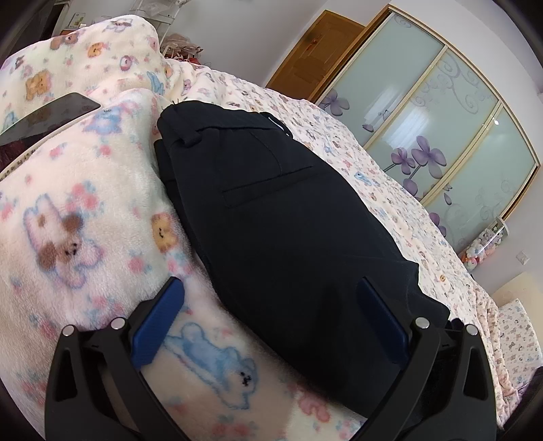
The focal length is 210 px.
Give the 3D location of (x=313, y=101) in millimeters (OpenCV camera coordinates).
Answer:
(483, -1362, 2040)

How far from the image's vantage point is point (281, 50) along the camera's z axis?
91.11 inches

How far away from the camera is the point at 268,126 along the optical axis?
0.21 m

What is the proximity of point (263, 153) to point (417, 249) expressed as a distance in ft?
1.65

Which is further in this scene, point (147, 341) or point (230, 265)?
point (230, 265)

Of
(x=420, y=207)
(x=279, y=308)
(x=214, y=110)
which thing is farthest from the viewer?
(x=420, y=207)

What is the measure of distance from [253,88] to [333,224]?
46.6cm

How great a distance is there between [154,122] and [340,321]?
215 millimetres

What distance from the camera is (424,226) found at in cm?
88.3

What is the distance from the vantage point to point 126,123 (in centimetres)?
10.8

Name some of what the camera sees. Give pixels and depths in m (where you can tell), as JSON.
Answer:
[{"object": "teddy-print fleece blanket", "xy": [85, 210]}, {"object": "floral bedspread", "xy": [362, 176], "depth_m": 0.536}]

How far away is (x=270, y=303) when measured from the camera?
0.11 m

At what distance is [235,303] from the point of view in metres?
0.11

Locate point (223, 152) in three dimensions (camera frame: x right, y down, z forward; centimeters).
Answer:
(-3.4, -5.1, 14.4)

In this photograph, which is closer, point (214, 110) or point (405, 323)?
point (405, 323)

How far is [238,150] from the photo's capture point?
154 millimetres

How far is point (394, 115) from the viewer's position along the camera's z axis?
5.379ft

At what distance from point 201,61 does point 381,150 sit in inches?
84.57
